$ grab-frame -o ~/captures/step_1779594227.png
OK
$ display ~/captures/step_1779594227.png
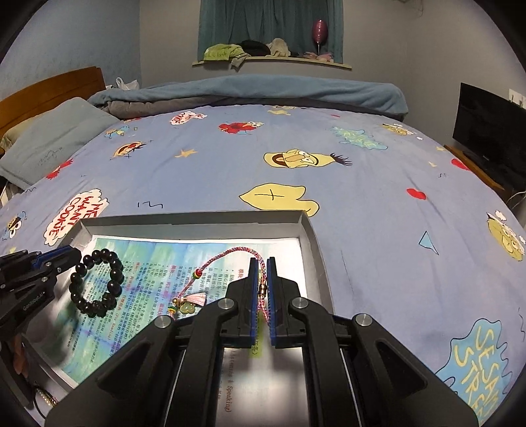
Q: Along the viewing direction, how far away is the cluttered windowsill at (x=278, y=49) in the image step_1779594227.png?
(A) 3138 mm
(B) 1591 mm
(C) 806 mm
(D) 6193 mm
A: B
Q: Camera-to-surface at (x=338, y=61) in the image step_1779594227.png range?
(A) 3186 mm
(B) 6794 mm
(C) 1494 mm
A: C
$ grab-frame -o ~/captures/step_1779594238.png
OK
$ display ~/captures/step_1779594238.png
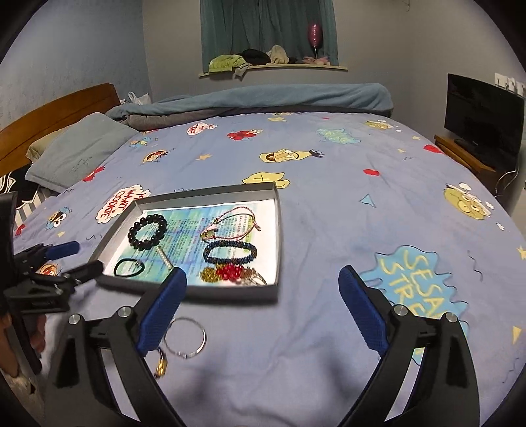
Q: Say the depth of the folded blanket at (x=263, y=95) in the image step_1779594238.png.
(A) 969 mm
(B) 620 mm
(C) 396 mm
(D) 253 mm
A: A
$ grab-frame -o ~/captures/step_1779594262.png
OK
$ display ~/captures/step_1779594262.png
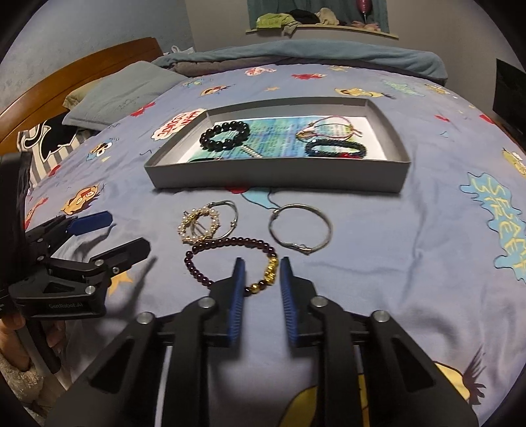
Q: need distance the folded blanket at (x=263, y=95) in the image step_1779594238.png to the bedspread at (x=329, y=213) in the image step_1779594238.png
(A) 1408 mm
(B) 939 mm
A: B
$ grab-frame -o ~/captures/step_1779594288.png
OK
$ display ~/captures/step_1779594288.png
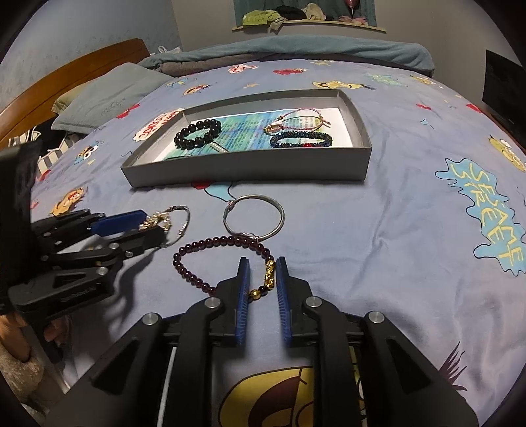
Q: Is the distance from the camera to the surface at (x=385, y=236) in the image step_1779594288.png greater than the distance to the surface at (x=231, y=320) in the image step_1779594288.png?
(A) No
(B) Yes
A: B
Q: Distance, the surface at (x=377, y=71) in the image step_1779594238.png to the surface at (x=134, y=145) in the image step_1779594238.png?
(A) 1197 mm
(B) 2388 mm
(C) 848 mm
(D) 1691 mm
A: B
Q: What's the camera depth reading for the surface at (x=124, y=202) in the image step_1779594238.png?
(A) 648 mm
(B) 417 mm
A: B
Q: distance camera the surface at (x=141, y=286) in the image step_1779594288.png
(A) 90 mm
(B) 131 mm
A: B
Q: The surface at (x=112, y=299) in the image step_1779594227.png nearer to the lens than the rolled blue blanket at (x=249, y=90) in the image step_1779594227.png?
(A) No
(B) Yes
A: B
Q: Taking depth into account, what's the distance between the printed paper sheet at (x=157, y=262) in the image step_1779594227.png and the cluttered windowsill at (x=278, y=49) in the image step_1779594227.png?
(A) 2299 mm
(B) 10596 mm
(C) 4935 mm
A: A
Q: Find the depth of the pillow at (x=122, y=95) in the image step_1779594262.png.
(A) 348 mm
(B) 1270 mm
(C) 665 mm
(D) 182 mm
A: C
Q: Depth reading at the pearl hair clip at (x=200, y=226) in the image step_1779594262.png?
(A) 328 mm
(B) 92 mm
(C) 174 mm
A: C
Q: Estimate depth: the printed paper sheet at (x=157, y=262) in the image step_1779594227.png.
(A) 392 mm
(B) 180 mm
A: B
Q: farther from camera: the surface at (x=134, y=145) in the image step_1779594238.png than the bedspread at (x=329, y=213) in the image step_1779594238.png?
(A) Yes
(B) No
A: A
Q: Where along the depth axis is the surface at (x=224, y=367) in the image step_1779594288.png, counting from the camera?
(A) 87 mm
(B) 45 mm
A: A
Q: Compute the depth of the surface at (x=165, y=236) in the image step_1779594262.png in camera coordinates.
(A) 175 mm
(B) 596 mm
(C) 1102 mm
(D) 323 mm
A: A
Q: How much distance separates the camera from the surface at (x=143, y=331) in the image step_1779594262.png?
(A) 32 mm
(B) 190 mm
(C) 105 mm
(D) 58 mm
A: D
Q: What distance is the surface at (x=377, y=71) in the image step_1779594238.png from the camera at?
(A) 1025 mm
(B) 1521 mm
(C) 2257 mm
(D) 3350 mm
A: B
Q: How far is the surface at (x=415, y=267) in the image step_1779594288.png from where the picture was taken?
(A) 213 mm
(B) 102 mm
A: B
